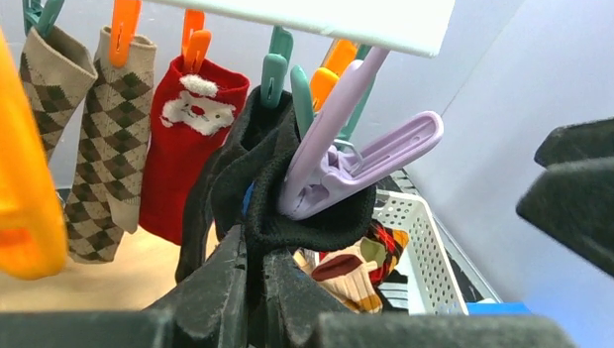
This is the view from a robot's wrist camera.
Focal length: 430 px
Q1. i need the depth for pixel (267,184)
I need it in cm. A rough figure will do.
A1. 13 centimeters

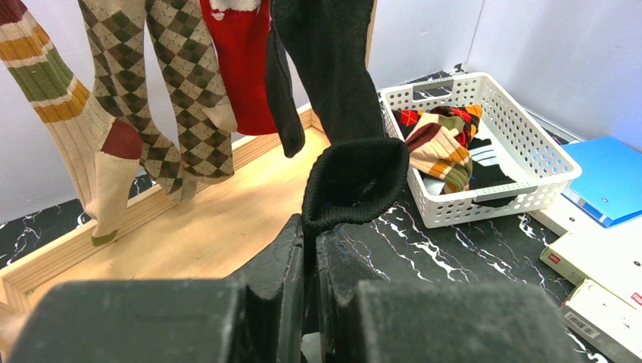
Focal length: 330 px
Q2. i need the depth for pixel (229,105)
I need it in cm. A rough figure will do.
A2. 39 centimeters

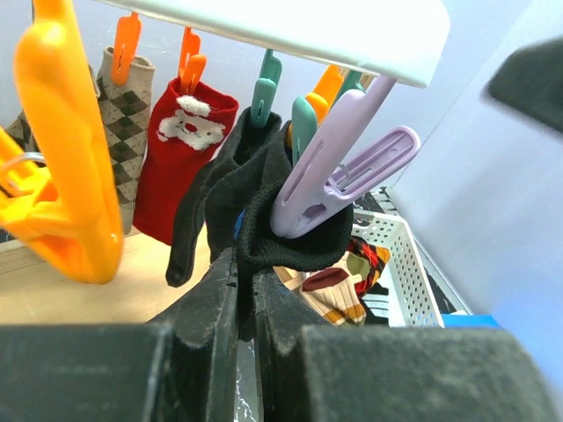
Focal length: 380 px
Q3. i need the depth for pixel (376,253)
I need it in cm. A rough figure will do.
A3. 71 centimeters

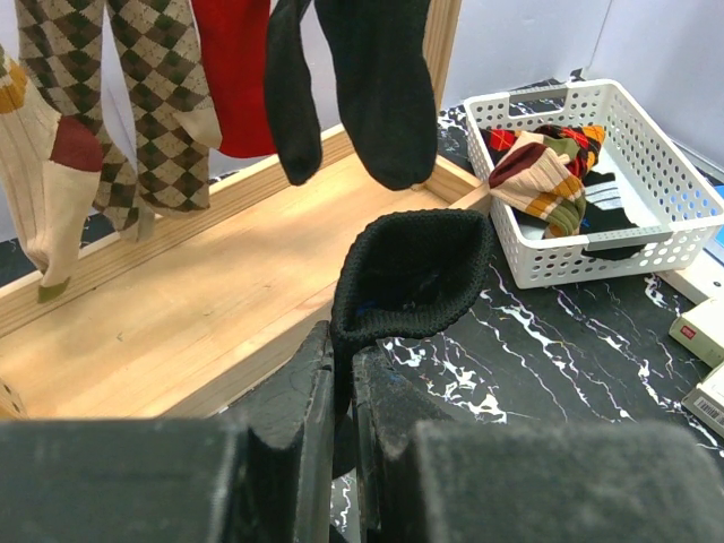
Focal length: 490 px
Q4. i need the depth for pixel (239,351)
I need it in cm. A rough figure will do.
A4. 44 centimeters

